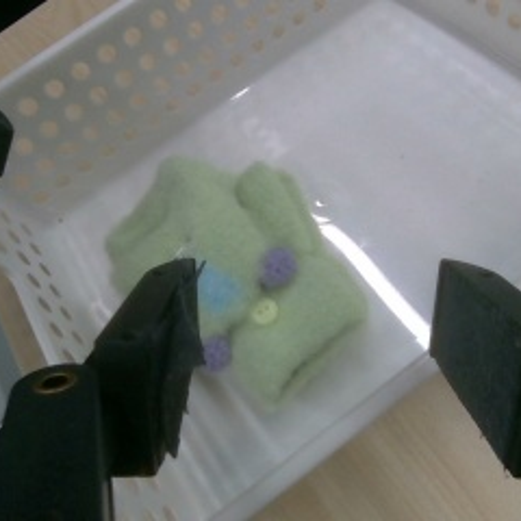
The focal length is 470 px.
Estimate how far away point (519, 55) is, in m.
0.249
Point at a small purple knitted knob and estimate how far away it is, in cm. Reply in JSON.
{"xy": [278, 263], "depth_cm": 18.6}
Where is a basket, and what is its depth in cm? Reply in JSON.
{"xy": [478, 124], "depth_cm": 24.6}
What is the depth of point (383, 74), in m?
0.272
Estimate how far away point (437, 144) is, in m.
0.247
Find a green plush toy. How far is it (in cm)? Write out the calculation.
Pixel: (281, 298)
Edges: (153, 186), (335, 350)
Size in pixels = sqrt((335 - 153)^2 + (350 - 186)^2) = 245 px
True size: about 10.7 cm
Distance from the camera = focal length * true size / size in pixels = 470 * 10.7 / 245 = 20.5 cm
